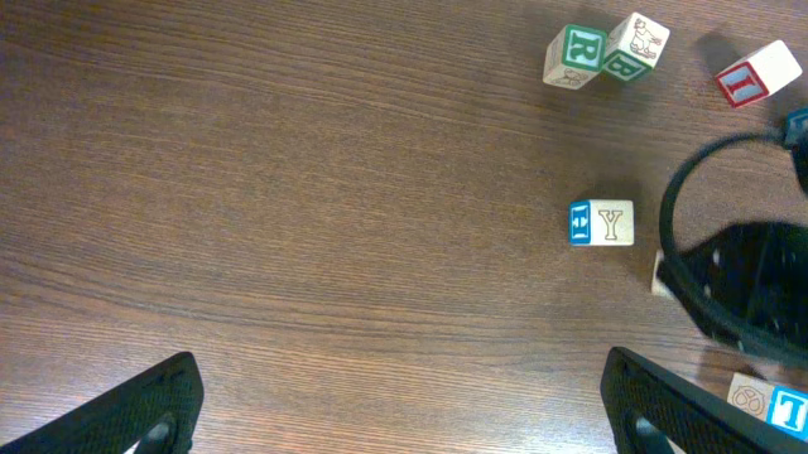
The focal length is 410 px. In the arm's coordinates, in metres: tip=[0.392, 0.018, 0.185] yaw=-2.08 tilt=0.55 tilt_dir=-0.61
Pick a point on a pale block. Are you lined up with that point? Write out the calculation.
Pale block: at (601, 218)
Where the gripper would land: (385, 301)
Offset right in the picture ≈ 0.142 m
Offset up in the picture ≈ 0.057 m
Picture right, in the arm's axes = (cos(yaw), sin(yaw)) = (cos(-2.08), sin(-2.08)) = (-0.487, -0.873)
Picture up, in the arm's axes = (-sin(yaw), cos(yaw)) = (0.873, -0.487)
Move = offset right * picture right + offset up * picture up = 0.142 * (-0.487, -0.873) + 0.057 * (0.873, -0.487) = (-0.019, -0.152) m
Goal = tip + move = (0.392, 0.018) + (-0.019, -0.152) = (0.373, -0.134) m
Distance to move = sqrt((-0.019)^2 + (-0.152)^2) = 0.153 m
Lined up (within 0.02 m)? 0.153 >= 0.02, so no
